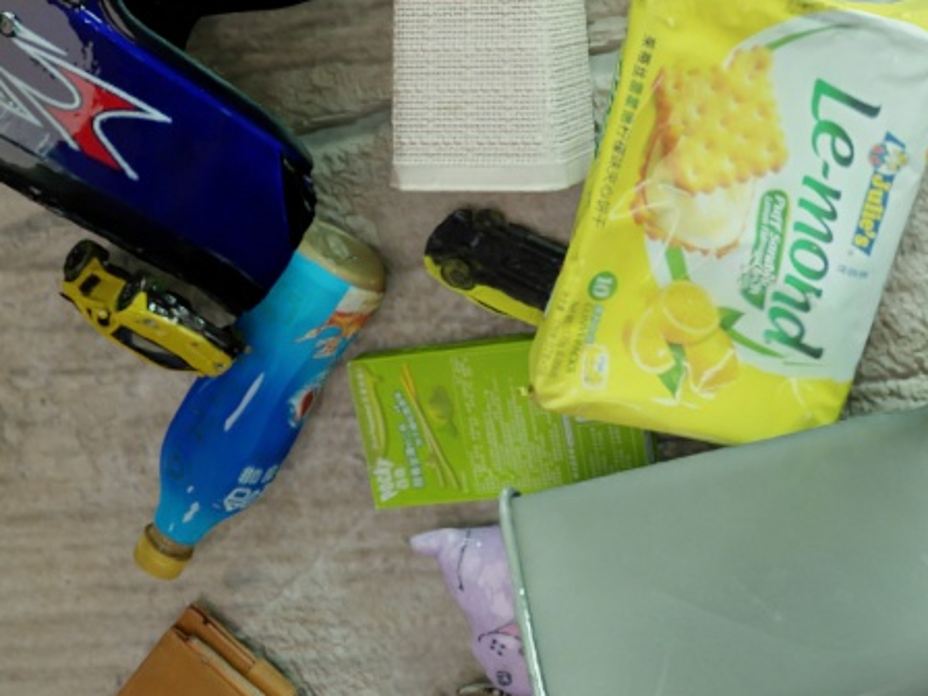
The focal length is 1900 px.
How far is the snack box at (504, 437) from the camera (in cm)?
100.4
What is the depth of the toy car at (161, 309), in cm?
98.4
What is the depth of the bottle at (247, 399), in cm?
102.2
